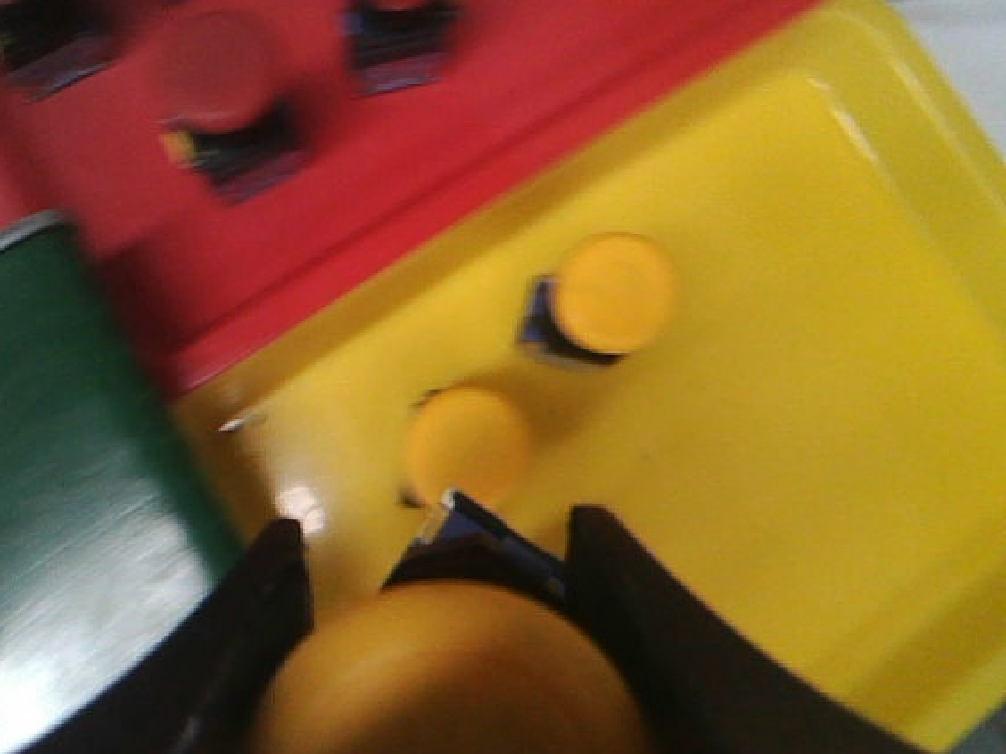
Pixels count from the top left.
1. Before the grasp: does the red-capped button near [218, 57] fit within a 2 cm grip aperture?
nope
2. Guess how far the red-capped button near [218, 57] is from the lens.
Somewhere near 26.9 cm.
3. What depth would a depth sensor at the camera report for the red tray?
It's 36.1 cm away.
